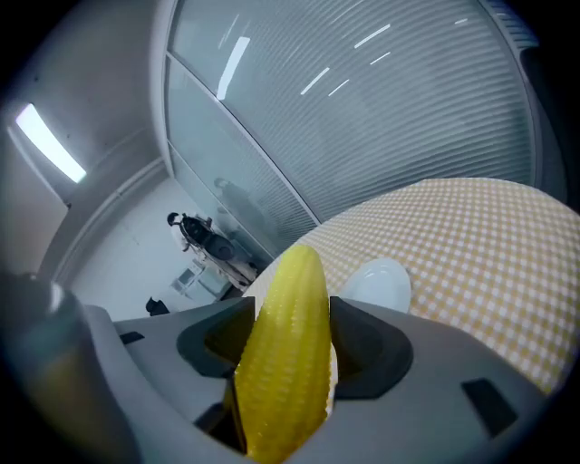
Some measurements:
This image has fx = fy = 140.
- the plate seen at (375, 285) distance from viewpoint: 21.4 cm
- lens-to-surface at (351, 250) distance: 34.1 cm
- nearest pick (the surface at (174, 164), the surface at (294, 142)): The surface at (294, 142)
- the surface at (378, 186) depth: 49.5 cm
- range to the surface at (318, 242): 48.9 cm
